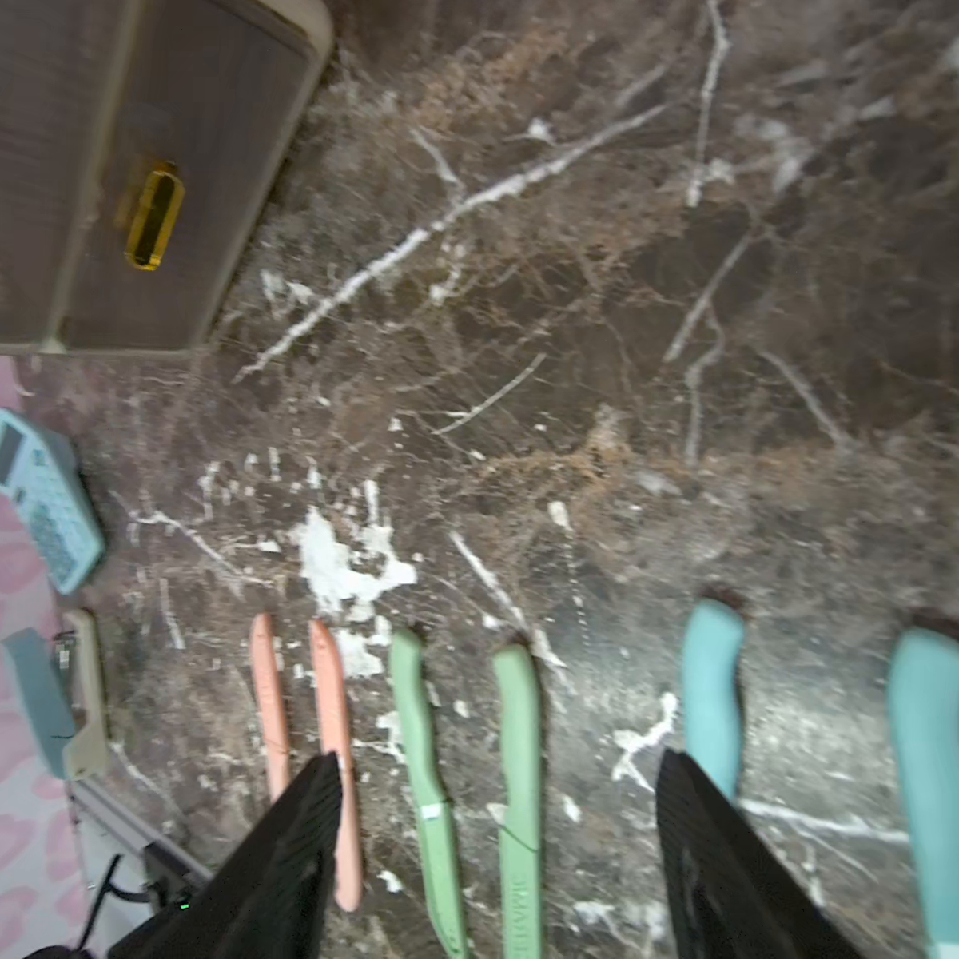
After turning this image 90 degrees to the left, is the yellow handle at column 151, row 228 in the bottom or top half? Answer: Bottom.
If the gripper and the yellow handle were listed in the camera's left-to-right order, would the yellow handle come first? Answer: Yes.
